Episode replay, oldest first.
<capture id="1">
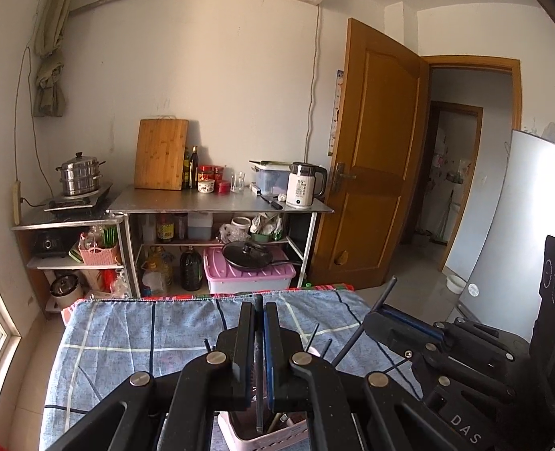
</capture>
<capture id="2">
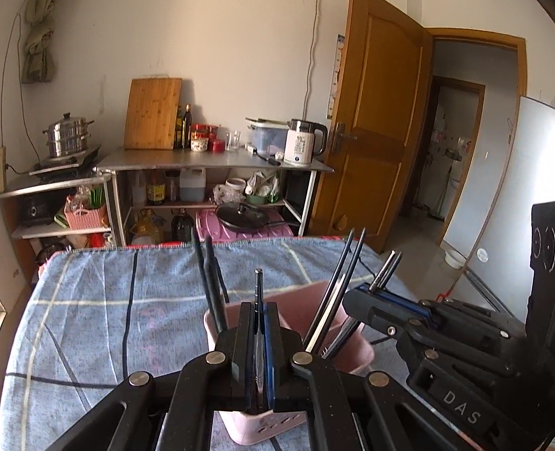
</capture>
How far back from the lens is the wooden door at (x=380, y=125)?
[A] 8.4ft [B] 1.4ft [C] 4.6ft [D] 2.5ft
[C] 4.6ft

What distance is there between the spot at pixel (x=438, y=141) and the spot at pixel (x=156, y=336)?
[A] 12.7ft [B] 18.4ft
[A] 12.7ft

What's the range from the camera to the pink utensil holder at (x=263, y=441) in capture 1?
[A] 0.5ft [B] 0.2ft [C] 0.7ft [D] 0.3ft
[C] 0.7ft

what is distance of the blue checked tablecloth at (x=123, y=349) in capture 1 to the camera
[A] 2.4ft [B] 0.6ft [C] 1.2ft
[C] 1.2ft

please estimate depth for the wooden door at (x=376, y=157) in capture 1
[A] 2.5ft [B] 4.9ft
[B] 4.9ft

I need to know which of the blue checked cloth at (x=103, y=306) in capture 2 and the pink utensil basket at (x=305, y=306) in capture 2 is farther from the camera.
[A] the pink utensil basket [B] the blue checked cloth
[B] the blue checked cloth

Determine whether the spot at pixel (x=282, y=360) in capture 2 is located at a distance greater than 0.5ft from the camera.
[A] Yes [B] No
[B] No

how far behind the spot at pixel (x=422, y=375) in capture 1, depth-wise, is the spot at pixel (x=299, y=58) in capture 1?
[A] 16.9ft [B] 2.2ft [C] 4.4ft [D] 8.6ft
[C] 4.4ft

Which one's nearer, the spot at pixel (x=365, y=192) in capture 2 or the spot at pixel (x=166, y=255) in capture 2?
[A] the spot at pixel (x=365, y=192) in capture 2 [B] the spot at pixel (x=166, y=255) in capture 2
[B] the spot at pixel (x=166, y=255) in capture 2

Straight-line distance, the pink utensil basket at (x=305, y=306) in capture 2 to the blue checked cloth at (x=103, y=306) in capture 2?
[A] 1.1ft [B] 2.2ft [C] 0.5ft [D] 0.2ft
[A] 1.1ft

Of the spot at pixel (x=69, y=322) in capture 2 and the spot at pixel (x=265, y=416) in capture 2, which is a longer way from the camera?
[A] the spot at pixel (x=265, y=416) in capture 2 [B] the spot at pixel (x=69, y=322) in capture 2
[B] the spot at pixel (x=69, y=322) in capture 2

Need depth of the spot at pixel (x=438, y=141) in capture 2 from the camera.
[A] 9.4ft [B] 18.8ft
[A] 9.4ft

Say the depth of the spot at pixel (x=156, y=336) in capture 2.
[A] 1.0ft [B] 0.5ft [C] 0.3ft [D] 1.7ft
[A] 1.0ft

